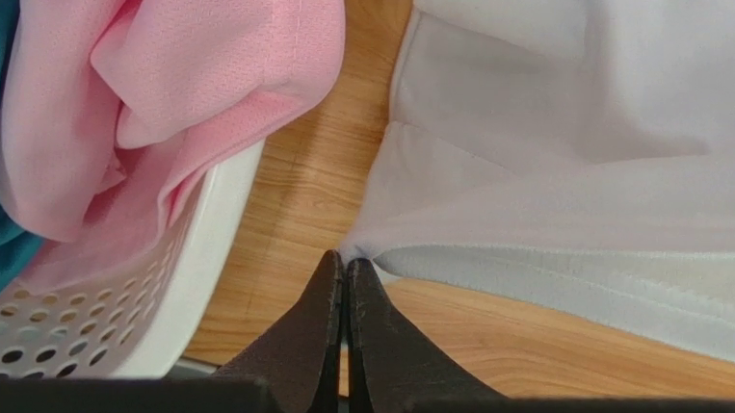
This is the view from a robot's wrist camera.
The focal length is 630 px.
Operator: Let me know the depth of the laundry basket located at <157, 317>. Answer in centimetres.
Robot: 17.2 centimetres
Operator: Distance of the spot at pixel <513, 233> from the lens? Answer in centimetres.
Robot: 20.3 centimetres
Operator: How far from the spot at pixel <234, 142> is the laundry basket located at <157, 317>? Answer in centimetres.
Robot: 5.4 centimetres
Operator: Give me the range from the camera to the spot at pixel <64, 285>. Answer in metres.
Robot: 0.232 metres
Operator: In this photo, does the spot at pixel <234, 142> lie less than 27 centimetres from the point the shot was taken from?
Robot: yes
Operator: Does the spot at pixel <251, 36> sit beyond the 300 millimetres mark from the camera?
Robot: no
